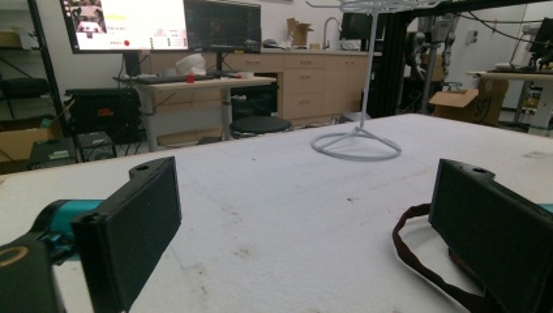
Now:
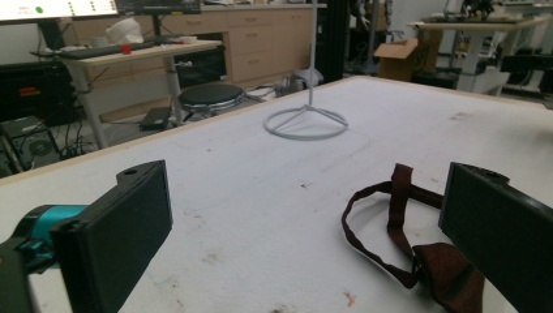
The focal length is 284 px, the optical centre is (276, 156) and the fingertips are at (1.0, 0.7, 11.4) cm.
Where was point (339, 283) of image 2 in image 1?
[387, 300]
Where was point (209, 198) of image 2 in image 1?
[248, 199]
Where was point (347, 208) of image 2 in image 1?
[399, 222]
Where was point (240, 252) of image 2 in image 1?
[275, 251]
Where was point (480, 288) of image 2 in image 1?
out of view
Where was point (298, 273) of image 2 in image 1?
[338, 281]
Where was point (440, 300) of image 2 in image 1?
out of view
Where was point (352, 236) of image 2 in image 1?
[406, 250]
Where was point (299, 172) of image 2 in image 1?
[345, 187]
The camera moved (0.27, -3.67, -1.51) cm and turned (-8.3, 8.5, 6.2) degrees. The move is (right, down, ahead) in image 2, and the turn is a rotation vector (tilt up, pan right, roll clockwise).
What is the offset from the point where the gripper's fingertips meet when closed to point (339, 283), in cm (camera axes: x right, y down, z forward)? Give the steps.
Same point in image 1: (387, 300)
Lens distortion: small
With the camera's turn undone = (387, 300) rotated by (8.3, -8.5, -6.2) degrees = (347, 237)
Parallax in y = 237 - 283 = -46 px
Pixels from centre = 237 - 156 = 81 px
Depth = (focal length × move down - pixels from centre × move ahead) / parallax = (284 × (-3.67) - 81 × (-1.51)) / (-46) = (-1042.28 - (-122.31)) / (-46) = -919.97 / (-46) = 20.0 cm
Right of the camera = (x - centre x) × depth / focal length = (339 - 276) × 20.0 / 284 = 4.4 cm
Down from the camera = (y - centre y) × depth / focal length = (283 - 156) × 20.0 / 284 = 8.9 cm
From the fingertips = (right, down, depth) - fingertips = (4.4, 8.9, 20.0) - (1.0, 0.7, 11.4) = (3.4, 8.2, 8.6) cm
If I closed now, would that point be between the fingertips? no
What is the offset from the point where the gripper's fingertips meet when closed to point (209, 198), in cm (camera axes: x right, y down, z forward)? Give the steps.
Same point in image 1: (248, 199)
Lens distortion: small
With the camera's turn undone = (248, 199) rotated by (8.3, -8.5, -6.2) degrees = (208, 163)
Parallax in y = 163 - 198 = -35 px
Pixels from centre = 163 - 156 = 7 px
Depth = (focal length × move down - pixels from centre × move ahead) / parallax = (284 × (-3.67) - 7 × (-1.51)) / (-35) = (-1042.28 - (-10.57)) / (-35) = -1031.71 / (-35) = 29.5 cm
Right of the camera = (x - centre x) × depth / focal length = (209 - 276) × 29.5 / 284 = -7.0 cm
Down from the camera = (y - centre y) × depth / focal length = (198 - 156) × 29.5 / 284 = 4.4 cm
From the fingertips = (right, down, depth) - fingertips = (-7.0, 4.4, 29.5) - (1.0, 0.7, 11.4) = (-8.0, 3.7, 18.1) cm
If I closed now, would that point be between the fingertips? no
